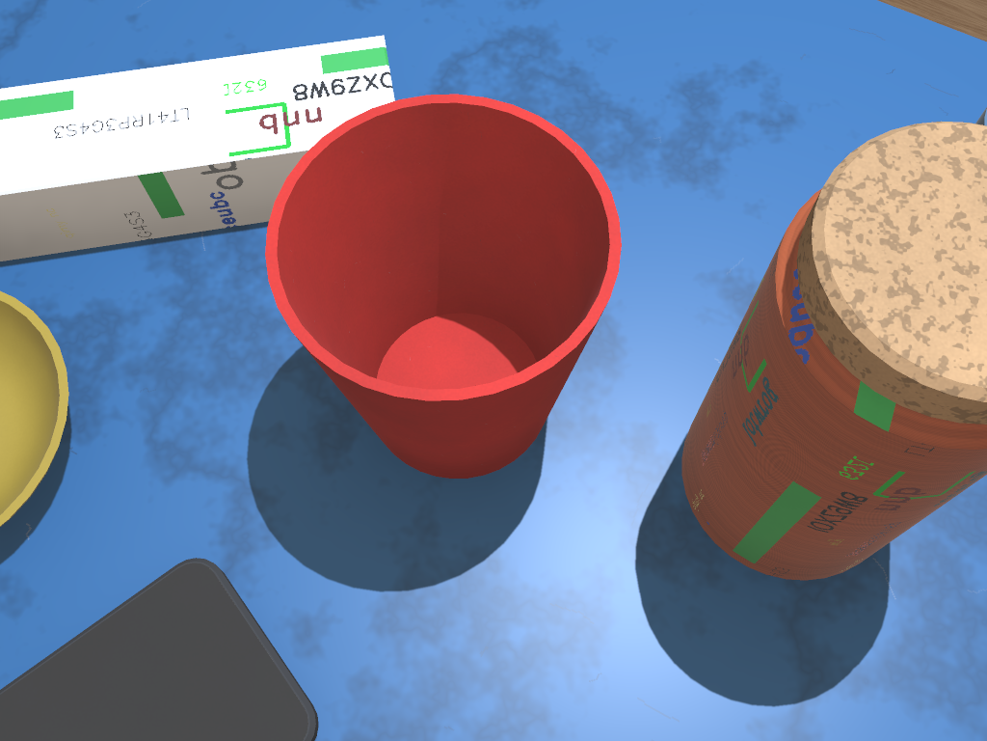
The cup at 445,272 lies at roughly 339 millimeters from the camera.
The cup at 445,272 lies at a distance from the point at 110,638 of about 158 millimeters.
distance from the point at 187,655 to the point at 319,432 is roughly 84 millimeters
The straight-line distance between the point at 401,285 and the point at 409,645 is 118 millimeters.
